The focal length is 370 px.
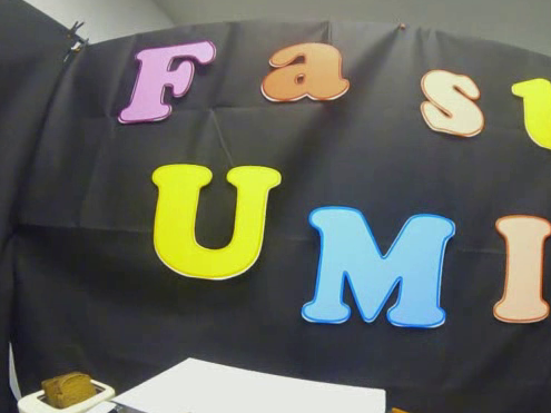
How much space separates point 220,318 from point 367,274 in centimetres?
37.2

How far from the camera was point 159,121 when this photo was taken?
0.954 m

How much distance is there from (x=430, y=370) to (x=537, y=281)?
365mm

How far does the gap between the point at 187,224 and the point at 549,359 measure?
39.41 inches

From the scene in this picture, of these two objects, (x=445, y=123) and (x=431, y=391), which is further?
(x=445, y=123)

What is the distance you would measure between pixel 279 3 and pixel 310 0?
0.617ft

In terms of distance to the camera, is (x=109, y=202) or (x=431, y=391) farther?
(x=109, y=202)

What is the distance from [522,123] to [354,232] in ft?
1.951

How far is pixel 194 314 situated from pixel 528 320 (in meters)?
0.836

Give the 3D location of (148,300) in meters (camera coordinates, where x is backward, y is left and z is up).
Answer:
(-0.853, 0.332, -0.264)

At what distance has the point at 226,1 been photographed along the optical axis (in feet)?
6.429

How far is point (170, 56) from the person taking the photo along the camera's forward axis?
101.0 cm

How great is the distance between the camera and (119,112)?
97.2cm

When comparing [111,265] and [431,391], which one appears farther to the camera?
[111,265]

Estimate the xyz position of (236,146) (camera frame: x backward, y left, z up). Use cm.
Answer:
(-90.9, 9.9, 17.8)

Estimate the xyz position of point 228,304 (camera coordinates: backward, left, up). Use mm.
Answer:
(-821, 114, -264)

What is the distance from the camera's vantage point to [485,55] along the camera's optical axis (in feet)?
2.800

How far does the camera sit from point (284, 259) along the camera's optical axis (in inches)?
32.31

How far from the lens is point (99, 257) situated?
864mm

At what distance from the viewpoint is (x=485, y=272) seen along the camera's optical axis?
2.352 feet

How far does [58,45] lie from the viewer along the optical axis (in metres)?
1.018
